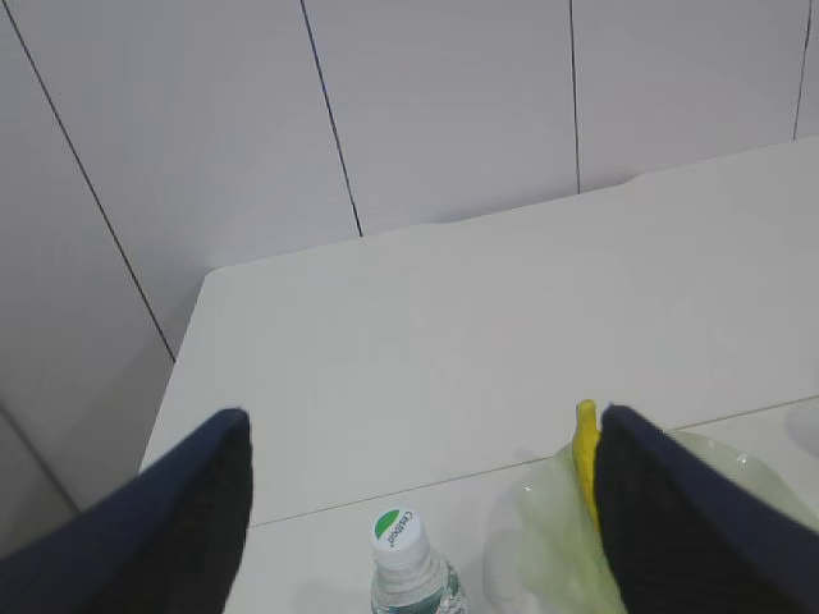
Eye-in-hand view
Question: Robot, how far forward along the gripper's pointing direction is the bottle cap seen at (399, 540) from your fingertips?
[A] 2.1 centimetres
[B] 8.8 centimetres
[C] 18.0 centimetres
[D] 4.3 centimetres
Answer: C

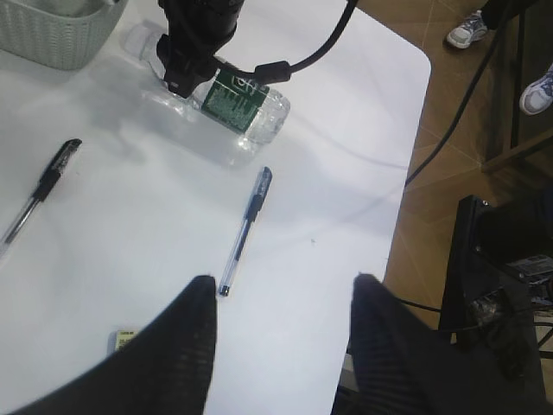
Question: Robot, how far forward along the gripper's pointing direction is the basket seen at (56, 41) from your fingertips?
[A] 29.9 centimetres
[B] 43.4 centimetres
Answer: A

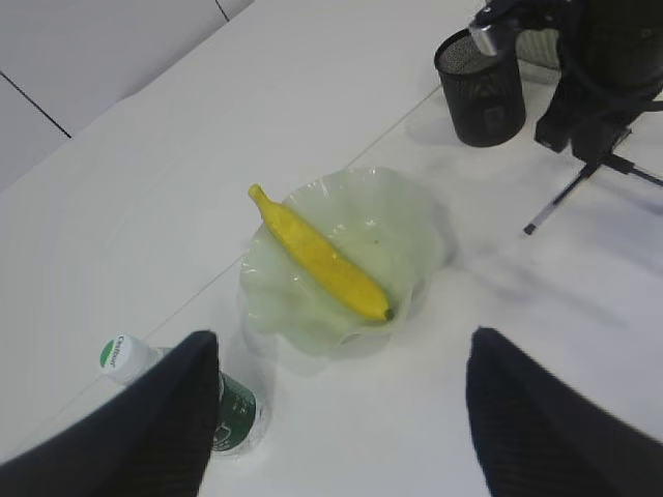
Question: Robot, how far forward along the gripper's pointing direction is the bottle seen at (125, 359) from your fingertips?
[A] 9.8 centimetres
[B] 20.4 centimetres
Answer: B

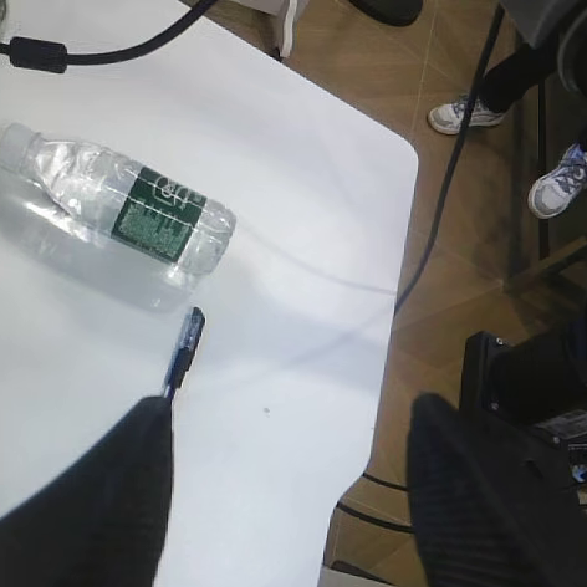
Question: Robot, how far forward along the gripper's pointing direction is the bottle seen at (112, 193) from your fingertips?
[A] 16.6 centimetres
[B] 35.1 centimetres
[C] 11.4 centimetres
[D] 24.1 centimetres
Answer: B

